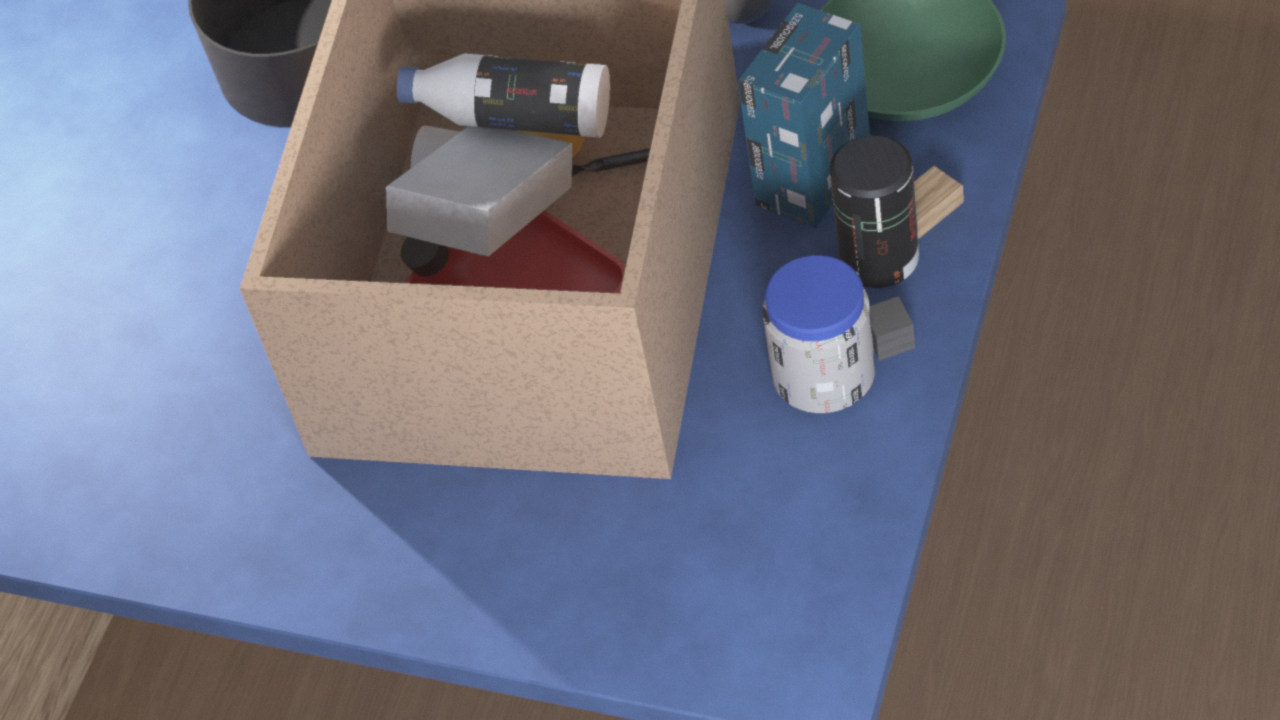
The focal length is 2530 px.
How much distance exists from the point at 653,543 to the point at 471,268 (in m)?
0.304

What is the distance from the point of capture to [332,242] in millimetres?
2048

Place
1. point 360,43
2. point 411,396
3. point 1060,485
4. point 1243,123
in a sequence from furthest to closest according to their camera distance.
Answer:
point 1243,123 > point 1060,485 > point 360,43 > point 411,396

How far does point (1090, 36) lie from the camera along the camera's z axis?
327.3cm

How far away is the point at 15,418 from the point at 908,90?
0.814m

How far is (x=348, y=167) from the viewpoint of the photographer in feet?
6.817

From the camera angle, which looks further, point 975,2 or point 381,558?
point 975,2

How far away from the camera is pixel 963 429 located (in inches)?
115.34

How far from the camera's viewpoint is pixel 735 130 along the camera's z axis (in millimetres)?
2209

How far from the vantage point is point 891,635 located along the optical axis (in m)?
1.886

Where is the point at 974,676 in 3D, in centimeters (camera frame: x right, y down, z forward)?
(36.2, 34.2, 273.4)

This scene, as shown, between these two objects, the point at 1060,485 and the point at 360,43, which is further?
the point at 1060,485

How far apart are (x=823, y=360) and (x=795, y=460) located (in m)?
0.090

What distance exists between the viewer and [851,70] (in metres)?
2.070

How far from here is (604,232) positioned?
2153 mm

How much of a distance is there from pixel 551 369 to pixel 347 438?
0.215m

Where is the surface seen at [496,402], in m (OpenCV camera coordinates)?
(-0.111, 0.033, 1.947)

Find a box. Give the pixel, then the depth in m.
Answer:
[803, 110], 2.016 m
